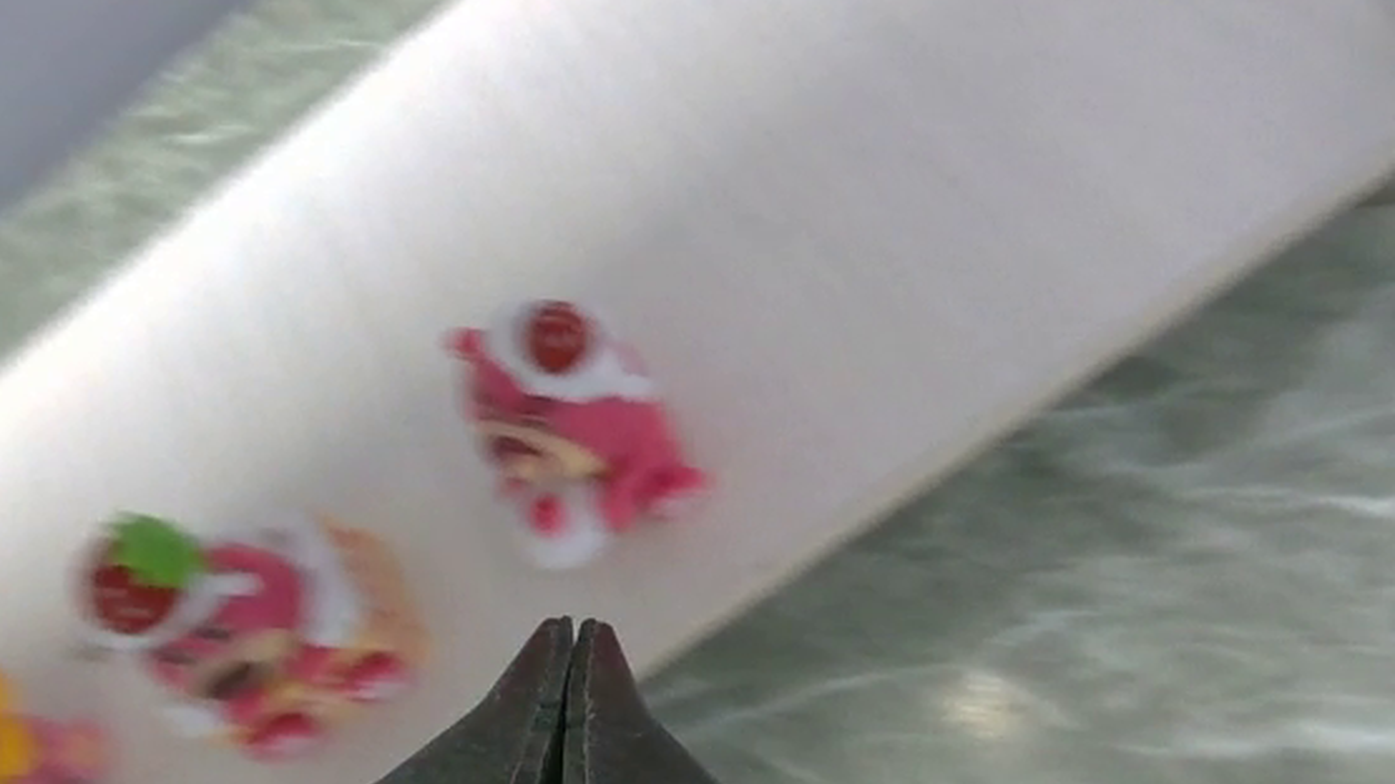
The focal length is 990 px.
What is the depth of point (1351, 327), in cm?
24.5
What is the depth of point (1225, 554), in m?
0.242
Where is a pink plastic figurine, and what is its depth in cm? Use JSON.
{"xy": [566, 408], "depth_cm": 18.9}
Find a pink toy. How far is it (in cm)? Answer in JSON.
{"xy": [275, 629], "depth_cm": 20.6}
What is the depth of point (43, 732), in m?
0.251
